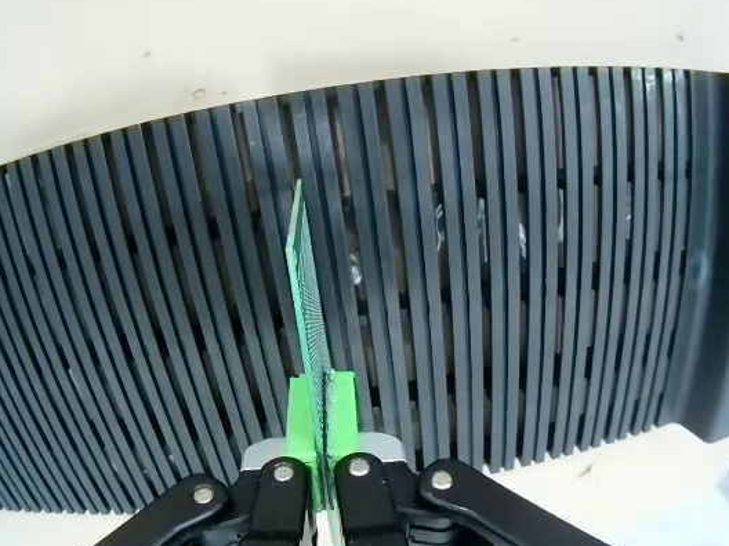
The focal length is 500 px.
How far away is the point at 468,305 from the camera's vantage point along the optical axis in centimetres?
18.8

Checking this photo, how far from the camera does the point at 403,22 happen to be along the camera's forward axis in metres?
0.167

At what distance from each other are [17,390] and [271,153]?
158 mm

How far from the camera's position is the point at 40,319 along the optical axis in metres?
0.172

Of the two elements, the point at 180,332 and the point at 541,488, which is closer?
the point at 180,332

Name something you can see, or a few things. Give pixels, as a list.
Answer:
- thin board [305,295]

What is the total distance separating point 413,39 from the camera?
0.169 metres

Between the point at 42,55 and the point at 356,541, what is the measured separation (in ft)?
0.654

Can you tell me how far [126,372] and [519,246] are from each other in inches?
6.38

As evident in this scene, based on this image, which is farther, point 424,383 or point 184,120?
point 424,383

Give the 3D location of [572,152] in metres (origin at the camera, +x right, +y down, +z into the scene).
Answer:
(0.076, -0.044, 0.168)

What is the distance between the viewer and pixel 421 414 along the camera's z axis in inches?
7.90

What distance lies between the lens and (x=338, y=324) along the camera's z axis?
0.186m

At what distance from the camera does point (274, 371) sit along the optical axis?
19.1 cm

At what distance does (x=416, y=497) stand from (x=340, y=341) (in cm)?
9.6

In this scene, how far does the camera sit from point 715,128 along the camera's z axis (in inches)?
6.60

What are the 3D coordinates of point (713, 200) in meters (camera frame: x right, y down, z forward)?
(0.151, -0.032, 0.178)

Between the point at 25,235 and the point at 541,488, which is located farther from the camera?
the point at 541,488
